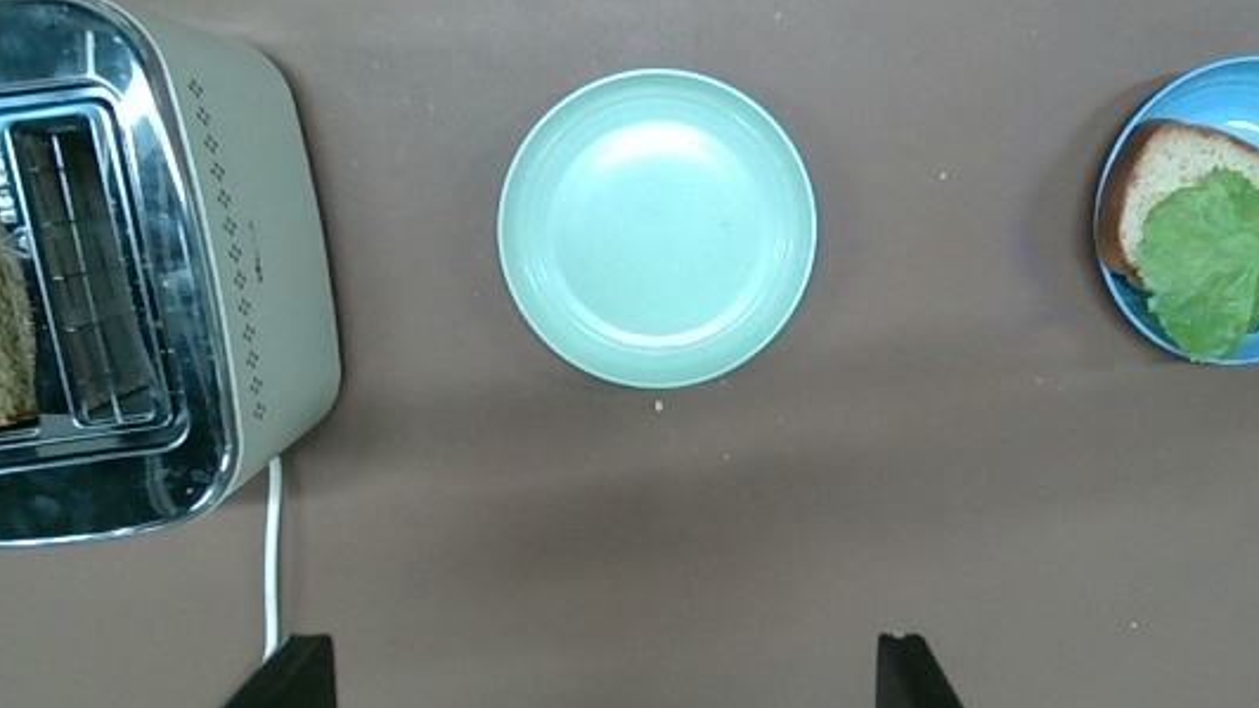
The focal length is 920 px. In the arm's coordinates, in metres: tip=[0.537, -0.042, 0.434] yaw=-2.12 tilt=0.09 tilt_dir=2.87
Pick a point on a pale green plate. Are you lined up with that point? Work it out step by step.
Pale green plate: at (656, 226)
Spot straight below the gripper: (635, 284)
Offset right in the picture ≈ 0.015 m
Offset up in the picture ≈ 0.037 m
Picture right, in the arm's axes = (cos(yaw), sin(yaw)) = (cos(-2.12), sin(-2.12)) = (-0.522, -0.853)
Picture up, in the arm's axes = (-sin(yaw), cos(yaw)) = (0.853, -0.522)
Move = offset right × picture right + offset up × picture up = 0.015 × (-0.522, -0.853) + 0.037 × (0.853, -0.522) = (0.024, -0.032) m
Goal = tip + move = (0.537, -0.042) + (0.024, -0.032) = (0.561, -0.074) m
Length of the move = √(0.024² + (-0.032)²) = 0.040 m
Lined up (within 0.02 m)? 0.040 ≥ 0.02, so no
